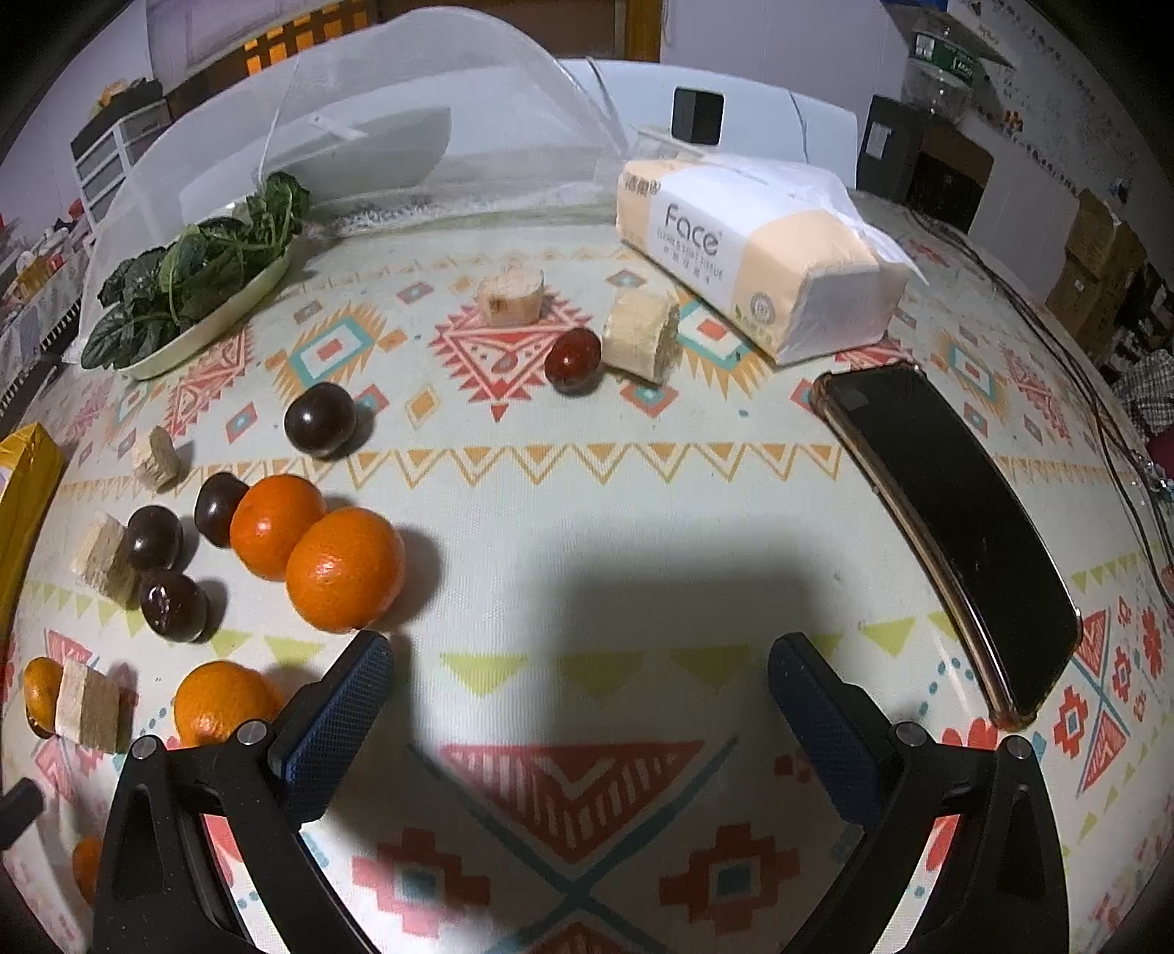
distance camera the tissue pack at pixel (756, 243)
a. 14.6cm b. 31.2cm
a
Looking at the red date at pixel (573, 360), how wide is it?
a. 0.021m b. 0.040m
a
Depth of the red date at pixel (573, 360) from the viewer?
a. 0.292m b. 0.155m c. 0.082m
b
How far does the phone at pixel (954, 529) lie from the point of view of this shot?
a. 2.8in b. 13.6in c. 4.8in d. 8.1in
c
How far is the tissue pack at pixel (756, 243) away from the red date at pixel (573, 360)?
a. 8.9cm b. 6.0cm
a
